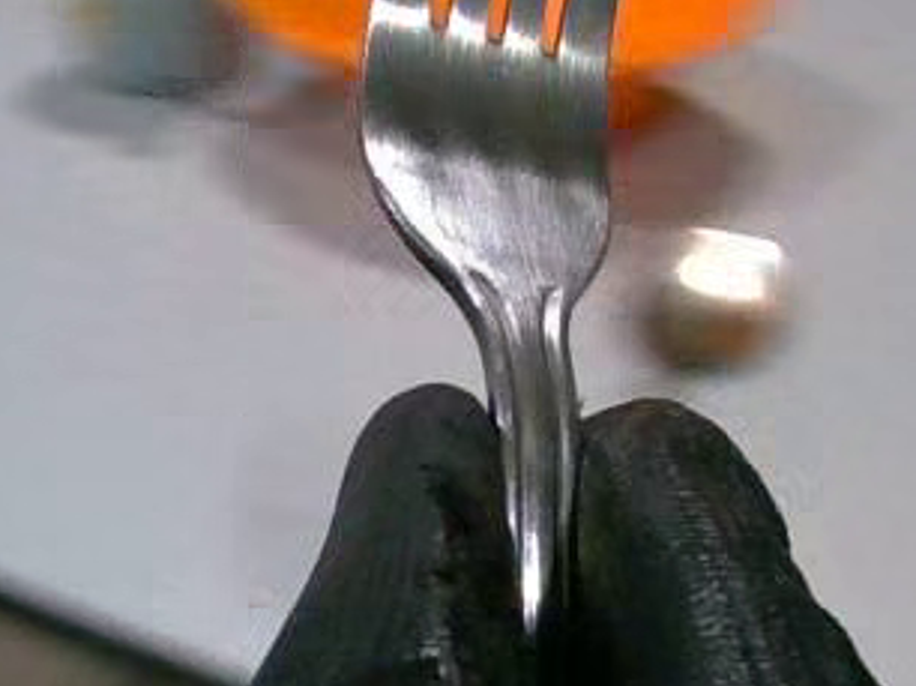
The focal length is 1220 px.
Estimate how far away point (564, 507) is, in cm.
9.1
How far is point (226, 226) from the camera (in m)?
0.397
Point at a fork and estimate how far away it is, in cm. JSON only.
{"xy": [483, 85], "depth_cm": 12.0}
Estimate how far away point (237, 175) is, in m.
0.425
